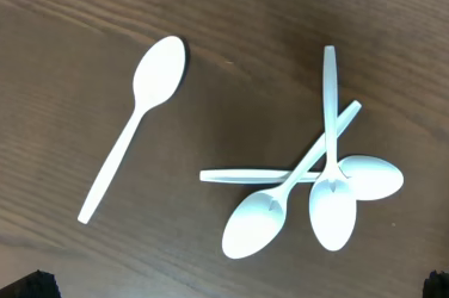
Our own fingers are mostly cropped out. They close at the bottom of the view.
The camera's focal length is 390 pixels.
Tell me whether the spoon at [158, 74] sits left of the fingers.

Yep

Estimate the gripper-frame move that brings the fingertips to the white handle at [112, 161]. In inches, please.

The hand-frame displacement from the fingertips to the white handle at [112, 161] is 4.0 inches left, 2.8 inches down and 8.4 inches forward.

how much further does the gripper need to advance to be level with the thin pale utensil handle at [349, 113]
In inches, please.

The thin pale utensil handle at [349, 113] is 9.5 inches ahead.

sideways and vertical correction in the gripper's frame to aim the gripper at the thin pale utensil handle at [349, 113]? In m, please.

To line the gripper up with the thin pale utensil handle at [349, 113] in its own frame, it should move 0.096 meters right and 0.040 meters down.

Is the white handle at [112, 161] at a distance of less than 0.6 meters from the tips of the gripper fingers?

Yep

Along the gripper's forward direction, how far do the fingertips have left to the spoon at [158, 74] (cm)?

About 24.9 centimeters, forward only.

